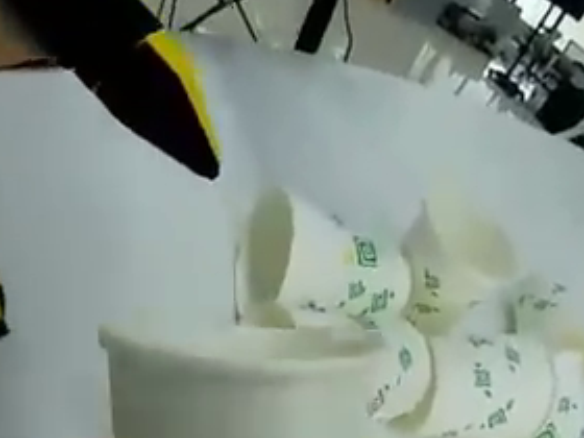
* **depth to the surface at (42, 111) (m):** 0.30
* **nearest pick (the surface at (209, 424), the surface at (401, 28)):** surface at (209, 424)
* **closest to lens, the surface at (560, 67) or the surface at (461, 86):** surface at (461, 86)
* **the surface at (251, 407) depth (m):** 0.07
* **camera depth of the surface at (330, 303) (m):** 0.22
